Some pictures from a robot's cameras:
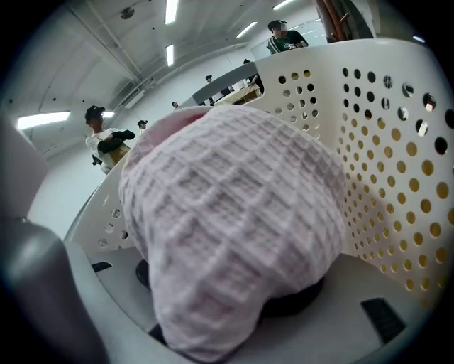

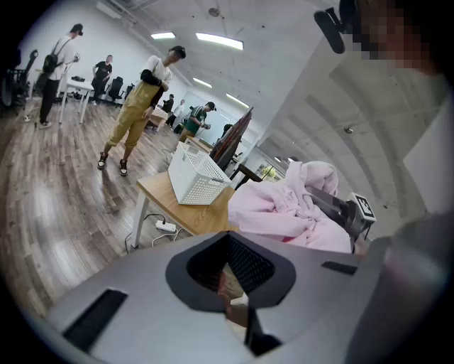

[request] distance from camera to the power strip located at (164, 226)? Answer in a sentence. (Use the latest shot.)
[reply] The power strip located at (164, 226) sits 100.5 cm from the camera.
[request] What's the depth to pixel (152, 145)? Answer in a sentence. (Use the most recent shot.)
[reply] Pixel (152, 145) sits 228.1 cm from the camera.
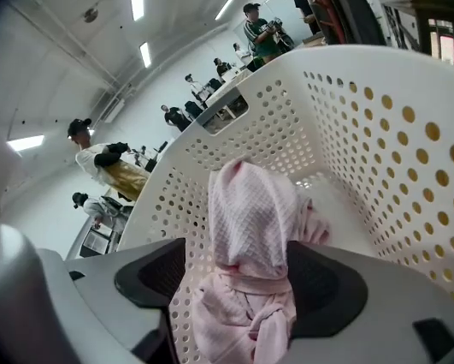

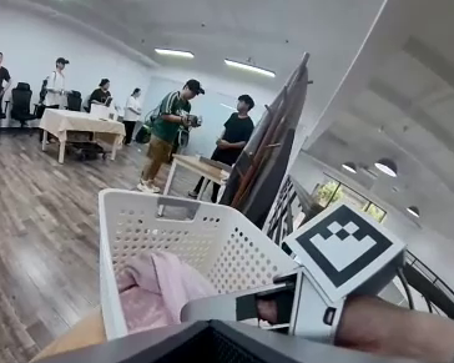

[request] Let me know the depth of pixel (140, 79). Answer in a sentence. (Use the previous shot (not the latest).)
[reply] From the lens, pixel (140, 79) is about 304.3 cm away.
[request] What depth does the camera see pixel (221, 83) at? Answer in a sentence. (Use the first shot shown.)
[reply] Relative to the camera, pixel (221, 83) sits at a depth of 8.9 cm.
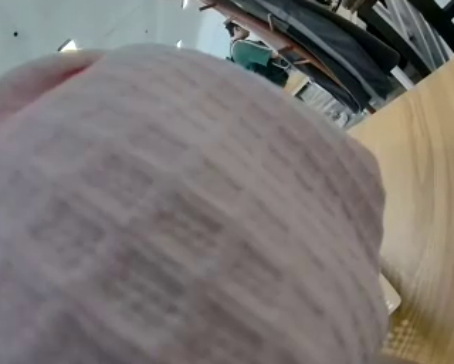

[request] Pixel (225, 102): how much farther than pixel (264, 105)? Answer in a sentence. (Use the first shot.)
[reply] The difference in camera distance, pixel (225, 102) minus pixel (264, 105), is 230.7 cm.
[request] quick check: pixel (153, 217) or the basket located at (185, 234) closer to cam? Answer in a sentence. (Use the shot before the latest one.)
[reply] Of pixel (153, 217) and the basket located at (185, 234), the camera is closer to pixel (153, 217).
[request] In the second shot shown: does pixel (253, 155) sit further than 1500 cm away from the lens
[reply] no
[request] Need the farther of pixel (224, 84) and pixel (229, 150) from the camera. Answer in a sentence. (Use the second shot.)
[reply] Ranking pixel (224, 84) and pixel (229, 150) by depth, the farther comes out as pixel (224, 84).
